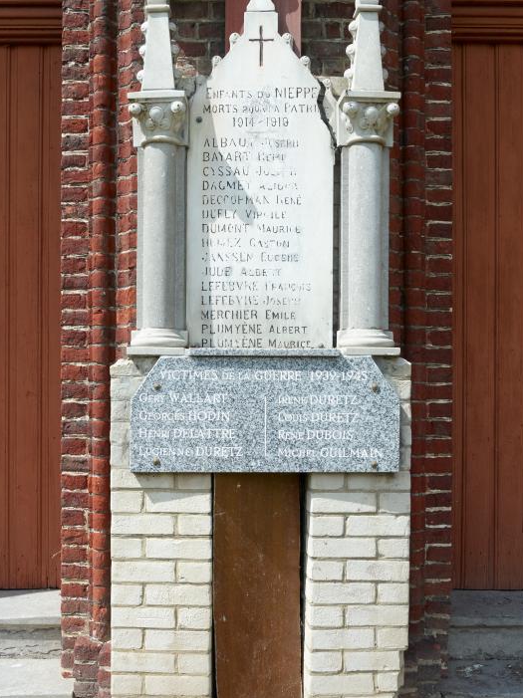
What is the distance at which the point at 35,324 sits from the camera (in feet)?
15.2

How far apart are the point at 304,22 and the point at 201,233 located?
3.43 feet

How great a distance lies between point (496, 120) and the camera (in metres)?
4.57

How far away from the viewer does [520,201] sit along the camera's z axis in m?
4.60

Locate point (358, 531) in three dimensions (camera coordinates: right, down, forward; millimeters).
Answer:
(381, 718, 3527)

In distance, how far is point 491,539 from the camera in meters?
4.57

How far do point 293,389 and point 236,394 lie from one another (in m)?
0.22

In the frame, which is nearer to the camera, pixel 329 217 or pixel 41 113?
pixel 329 217

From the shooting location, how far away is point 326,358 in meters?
3.49

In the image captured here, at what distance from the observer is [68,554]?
13.0 ft

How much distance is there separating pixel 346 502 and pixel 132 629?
38.4 inches

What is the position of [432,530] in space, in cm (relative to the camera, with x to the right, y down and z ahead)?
(76, 81, 399)

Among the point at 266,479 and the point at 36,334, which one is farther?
the point at 36,334

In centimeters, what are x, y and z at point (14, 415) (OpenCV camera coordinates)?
(-128, 35, 463)

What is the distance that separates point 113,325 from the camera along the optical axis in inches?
155

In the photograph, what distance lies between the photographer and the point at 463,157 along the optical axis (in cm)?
457

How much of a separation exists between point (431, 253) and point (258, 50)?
1.21 metres

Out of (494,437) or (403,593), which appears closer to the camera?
(403,593)

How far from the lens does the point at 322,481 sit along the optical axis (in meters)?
3.51

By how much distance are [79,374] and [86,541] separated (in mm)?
736

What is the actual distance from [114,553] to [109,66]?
208 centimetres
